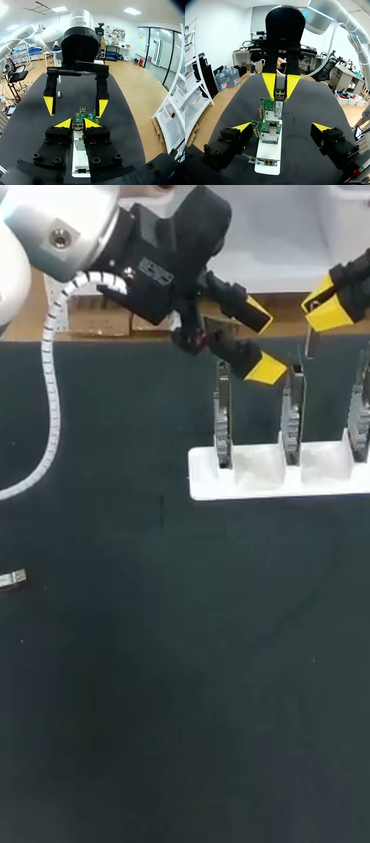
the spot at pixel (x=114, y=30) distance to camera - 3248 mm.
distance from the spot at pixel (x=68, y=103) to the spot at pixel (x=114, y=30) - 4494 mm.
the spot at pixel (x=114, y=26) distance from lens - 3091 mm.
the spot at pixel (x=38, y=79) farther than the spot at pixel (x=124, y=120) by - 219 mm.
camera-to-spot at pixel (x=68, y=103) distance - 424 mm.
